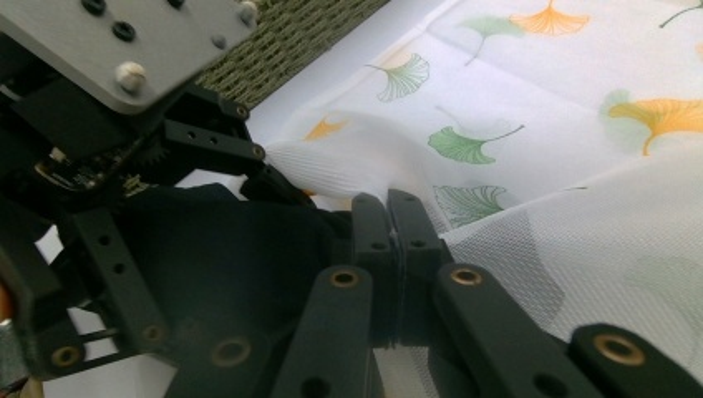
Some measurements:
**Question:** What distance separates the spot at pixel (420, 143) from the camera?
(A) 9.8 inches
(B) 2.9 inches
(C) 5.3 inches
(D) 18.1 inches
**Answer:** (A) 9.8 inches

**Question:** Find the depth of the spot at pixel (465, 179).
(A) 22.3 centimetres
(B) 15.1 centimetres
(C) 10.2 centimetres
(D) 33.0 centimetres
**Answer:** (A) 22.3 centimetres

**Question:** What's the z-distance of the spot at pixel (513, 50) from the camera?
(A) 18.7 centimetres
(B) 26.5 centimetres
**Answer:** (B) 26.5 centimetres

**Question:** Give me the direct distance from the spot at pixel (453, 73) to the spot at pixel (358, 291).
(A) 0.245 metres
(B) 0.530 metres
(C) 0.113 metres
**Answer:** (A) 0.245 metres

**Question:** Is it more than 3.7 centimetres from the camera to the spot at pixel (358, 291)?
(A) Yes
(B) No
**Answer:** (A) Yes

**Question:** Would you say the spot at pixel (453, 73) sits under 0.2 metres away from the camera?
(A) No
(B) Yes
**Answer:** (A) No

